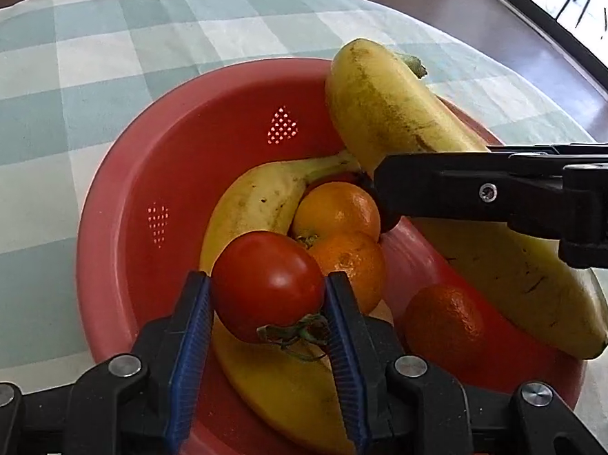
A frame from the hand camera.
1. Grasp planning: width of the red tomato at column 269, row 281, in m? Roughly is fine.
0.03 meters.
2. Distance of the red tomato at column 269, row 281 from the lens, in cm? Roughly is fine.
11 centimeters.
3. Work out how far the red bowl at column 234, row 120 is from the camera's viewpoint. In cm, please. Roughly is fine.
18 centimeters.
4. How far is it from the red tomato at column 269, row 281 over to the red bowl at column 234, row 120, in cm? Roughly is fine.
9 centimeters.
